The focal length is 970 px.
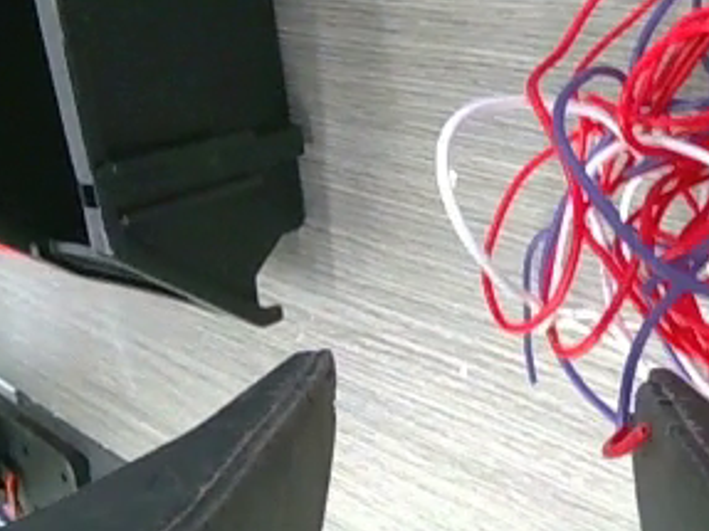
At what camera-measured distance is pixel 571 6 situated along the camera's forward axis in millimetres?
234

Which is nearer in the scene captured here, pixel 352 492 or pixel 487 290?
pixel 487 290

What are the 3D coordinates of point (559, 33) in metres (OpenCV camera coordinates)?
(0.052, -0.059, 0.239)

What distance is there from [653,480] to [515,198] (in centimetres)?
14.7

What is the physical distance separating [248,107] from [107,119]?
0.168 feet

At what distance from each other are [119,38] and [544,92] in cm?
11.5

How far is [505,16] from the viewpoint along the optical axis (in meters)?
0.250

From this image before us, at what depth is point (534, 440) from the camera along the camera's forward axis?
288 millimetres

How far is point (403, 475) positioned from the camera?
339 millimetres

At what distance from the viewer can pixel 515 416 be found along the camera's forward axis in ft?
0.954

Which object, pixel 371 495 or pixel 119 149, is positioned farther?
pixel 371 495

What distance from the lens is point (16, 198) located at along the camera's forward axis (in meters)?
0.380

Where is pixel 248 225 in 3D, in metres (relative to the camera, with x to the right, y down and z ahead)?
(-0.032, -0.012, 0.313)

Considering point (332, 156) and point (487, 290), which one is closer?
point (487, 290)

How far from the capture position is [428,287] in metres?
0.302

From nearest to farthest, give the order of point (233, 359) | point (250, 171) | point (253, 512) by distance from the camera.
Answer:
point (253, 512) → point (250, 171) → point (233, 359)

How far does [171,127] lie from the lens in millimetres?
287

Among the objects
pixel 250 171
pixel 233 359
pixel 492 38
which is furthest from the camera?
pixel 233 359

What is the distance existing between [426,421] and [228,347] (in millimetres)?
106

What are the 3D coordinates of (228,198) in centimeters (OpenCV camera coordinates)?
(-3.7, -2.0, 30.4)

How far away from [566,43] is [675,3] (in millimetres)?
28

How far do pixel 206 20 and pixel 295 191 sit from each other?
63 mm

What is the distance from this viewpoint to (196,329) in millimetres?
410
